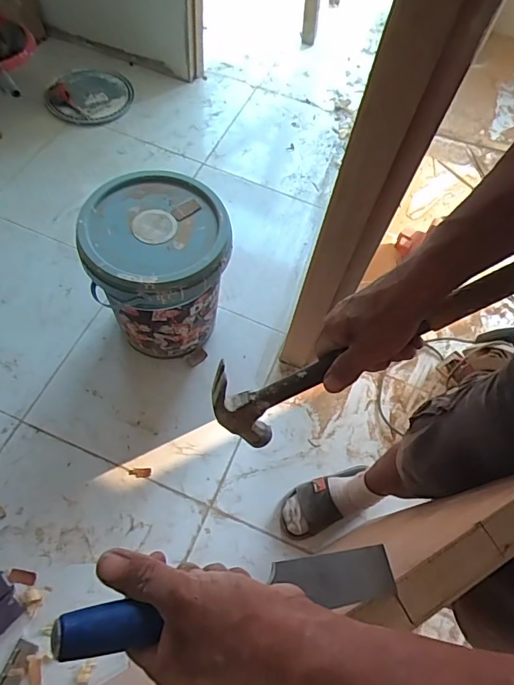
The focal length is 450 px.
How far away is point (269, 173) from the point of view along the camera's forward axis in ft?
5.27

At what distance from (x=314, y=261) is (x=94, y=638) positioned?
738 mm

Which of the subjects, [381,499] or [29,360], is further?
[29,360]

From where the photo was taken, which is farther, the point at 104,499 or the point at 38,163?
the point at 38,163

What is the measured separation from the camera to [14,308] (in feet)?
4.09

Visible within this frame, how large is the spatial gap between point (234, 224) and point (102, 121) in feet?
2.35

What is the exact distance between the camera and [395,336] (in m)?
0.36

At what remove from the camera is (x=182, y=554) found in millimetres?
1009

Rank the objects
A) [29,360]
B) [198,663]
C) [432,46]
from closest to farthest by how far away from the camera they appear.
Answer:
[198,663] → [432,46] → [29,360]

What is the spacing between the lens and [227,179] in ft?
5.21

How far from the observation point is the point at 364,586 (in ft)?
1.14

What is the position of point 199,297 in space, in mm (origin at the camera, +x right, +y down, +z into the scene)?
(-127, -99, 999)

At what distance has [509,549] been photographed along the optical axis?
38.9cm

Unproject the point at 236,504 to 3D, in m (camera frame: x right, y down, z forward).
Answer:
(-0.049, 0.379, 1.060)

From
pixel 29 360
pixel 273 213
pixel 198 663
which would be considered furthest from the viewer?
pixel 273 213

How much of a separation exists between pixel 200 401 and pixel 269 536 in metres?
0.36

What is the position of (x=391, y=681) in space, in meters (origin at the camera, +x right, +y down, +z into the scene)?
(0.063, 0.159, 0.213)

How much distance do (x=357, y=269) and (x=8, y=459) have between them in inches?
35.68

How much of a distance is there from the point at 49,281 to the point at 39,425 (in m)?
0.43

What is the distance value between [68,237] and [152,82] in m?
0.92

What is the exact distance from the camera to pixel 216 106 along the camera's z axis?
1774mm

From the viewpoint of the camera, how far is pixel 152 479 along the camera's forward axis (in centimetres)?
106.5

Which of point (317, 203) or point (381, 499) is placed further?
point (317, 203)
